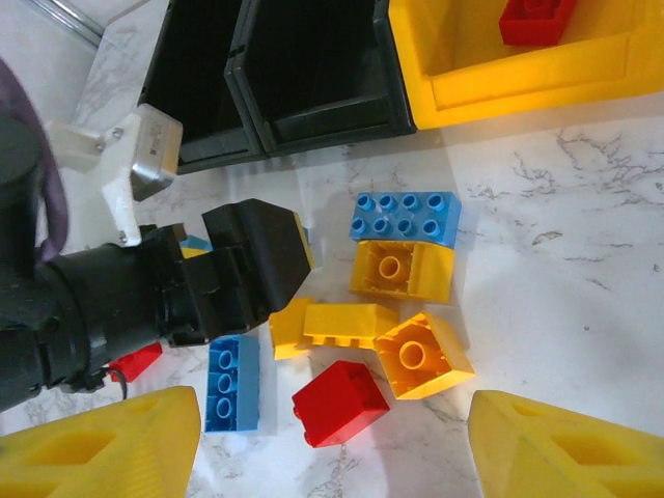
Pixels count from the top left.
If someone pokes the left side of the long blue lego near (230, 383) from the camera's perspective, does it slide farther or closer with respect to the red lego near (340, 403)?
Closer
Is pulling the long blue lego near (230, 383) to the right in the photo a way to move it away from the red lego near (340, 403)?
No
